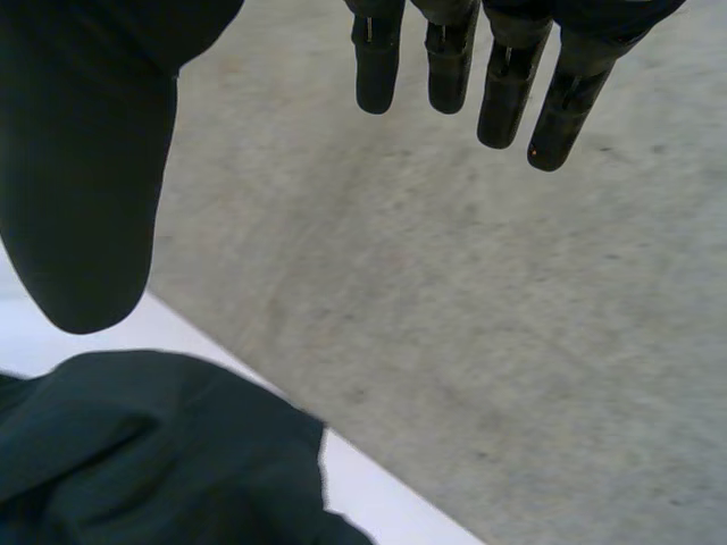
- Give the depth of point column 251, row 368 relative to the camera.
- around 0.737 m
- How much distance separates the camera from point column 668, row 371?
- around 0.587 m
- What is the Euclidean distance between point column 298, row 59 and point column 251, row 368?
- around 0.503 m
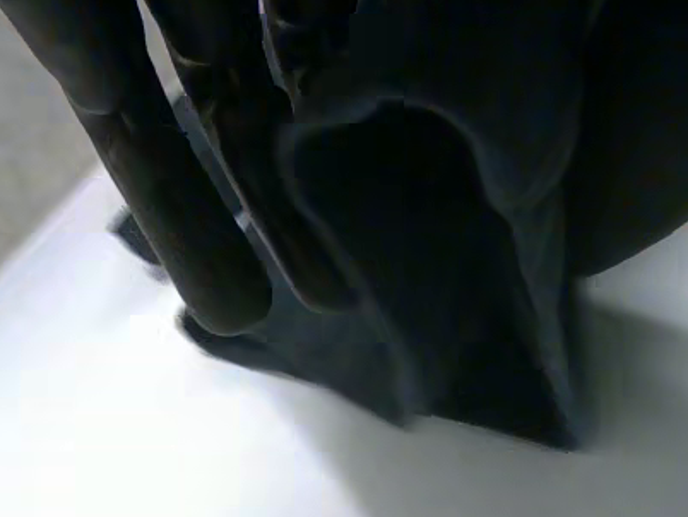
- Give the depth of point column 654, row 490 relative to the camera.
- around 0.203 m
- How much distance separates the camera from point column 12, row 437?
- around 0.431 m
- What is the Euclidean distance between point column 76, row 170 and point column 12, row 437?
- around 0.280 m
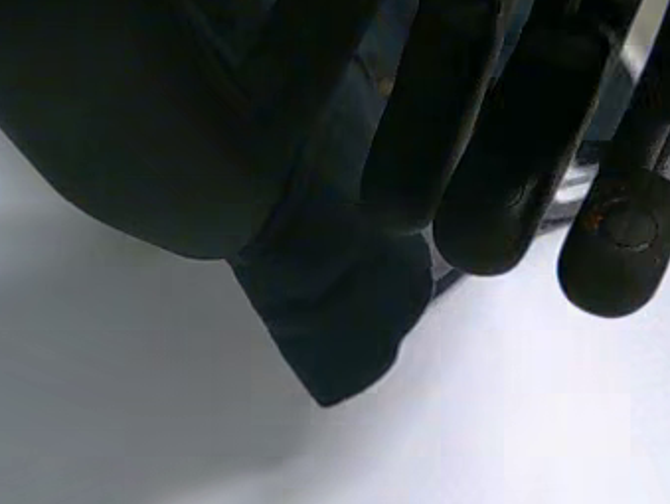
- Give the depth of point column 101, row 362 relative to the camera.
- around 0.205 m
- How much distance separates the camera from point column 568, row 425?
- around 0.305 m
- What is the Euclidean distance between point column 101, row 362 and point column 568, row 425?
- around 0.188 m
